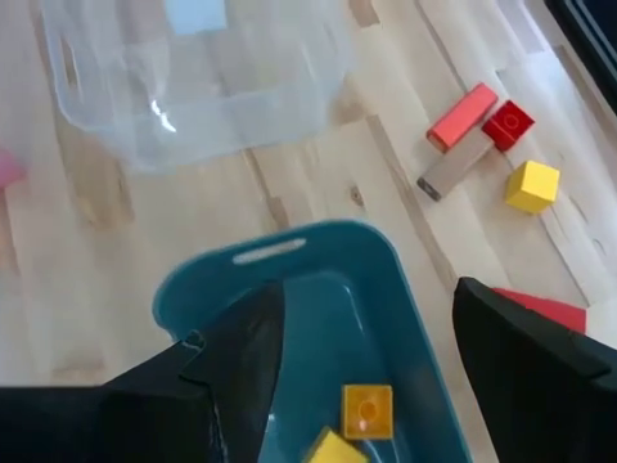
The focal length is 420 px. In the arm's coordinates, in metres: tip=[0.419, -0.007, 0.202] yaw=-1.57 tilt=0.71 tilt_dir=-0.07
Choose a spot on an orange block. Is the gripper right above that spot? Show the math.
Orange block: pixel (366, 410)
Going straight down, the gripper lands at: (334, 351)
Offset right in the image ≈ 0.020 m
Offset up in the image ≈ -0.039 m
Image right, in the arm's axes = (cos(yaw), sin(yaw)) = (cos(-1.57), sin(-1.57)) = (0.001, -1.000)
Image up, in the arm's axes = (-sin(yaw), cos(yaw)) = (1.000, 0.001)
Move = offset right * image right + offset up * image up = 0.020 * (0.001, -1.000) + (-0.039) * (1.000, 0.001) = (-0.039, -0.020) m
New position = tip + move = (0.419, -0.007) + (-0.039, -0.020) = (0.380, -0.027) m
Length of the move = sqrt((-0.039)^2 + (-0.020)^2) = 0.044 m
Lined up (within 0.02 m)? 0.044 >= 0.02, so no
